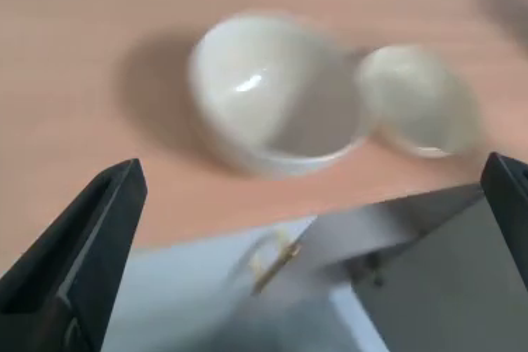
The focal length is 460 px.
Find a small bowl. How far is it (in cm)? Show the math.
Position in the image: (419, 100)
Edges: (394, 45), (446, 155)
Span in the image = √((446 - 394)² + (155 - 45)²) = 122 px
True span ≈ 13.3 cm
Distance = focal length × true span / span in the image = 460 × 13.3 / 122 = 50.1 cm
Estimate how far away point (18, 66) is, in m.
0.353
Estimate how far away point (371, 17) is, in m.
0.529
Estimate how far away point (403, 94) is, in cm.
48.9
